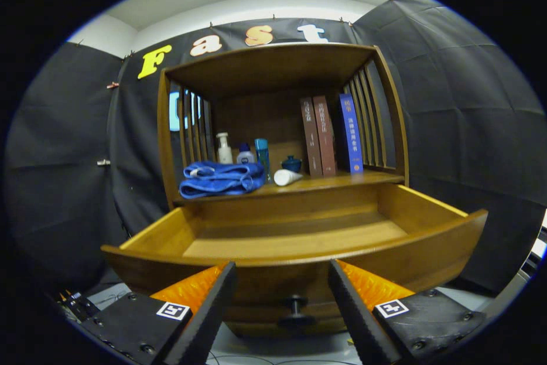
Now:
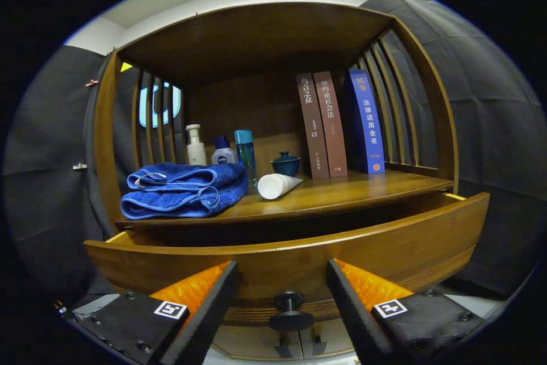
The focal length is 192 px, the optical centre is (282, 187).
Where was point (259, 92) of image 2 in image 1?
[271, 107]
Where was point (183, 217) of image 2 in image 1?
[228, 194]
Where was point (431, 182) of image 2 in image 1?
[390, 177]
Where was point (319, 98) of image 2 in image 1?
[316, 116]
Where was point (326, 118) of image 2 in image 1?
[321, 132]
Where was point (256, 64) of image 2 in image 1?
[269, 86]
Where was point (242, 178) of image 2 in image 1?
[261, 173]
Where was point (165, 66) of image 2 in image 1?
[200, 85]
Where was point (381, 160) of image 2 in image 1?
[360, 162]
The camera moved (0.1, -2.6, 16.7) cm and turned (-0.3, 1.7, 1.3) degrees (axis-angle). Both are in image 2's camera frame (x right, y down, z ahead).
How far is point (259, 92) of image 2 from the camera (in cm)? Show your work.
Same point in image 1: (271, 107)
Lens distortion: too large to triangulate
Depth ~ 50.2 cm
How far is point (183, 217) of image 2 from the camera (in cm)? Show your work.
Same point in image 1: (228, 194)
Lens distortion: too large to triangulate
Depth ~ 21.7 cm
